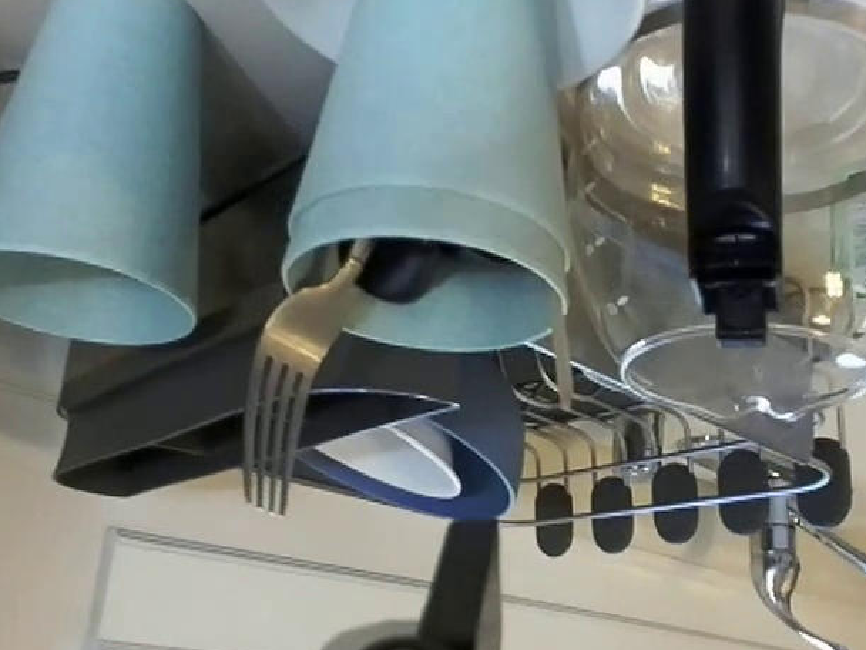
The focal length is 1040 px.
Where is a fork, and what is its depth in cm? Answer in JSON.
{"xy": [305, 347], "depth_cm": 33.8}
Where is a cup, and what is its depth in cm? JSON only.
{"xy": [436, 76], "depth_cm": 30.9}
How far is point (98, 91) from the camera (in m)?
0.387
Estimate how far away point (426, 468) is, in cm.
57.6
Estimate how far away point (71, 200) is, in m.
0.363
